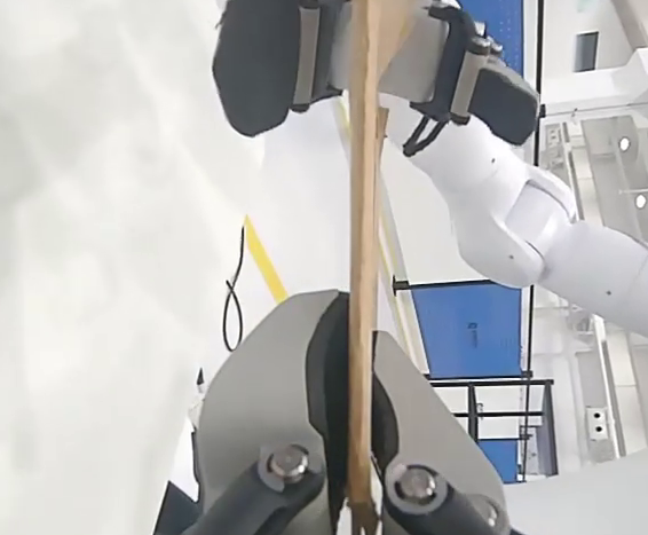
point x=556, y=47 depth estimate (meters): 5.83
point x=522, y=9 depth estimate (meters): 2.81
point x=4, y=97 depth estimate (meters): 0.33
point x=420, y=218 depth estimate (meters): 3.86
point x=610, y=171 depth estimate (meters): 5.63
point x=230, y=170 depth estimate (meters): 0.62
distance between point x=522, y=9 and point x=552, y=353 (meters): 3.30
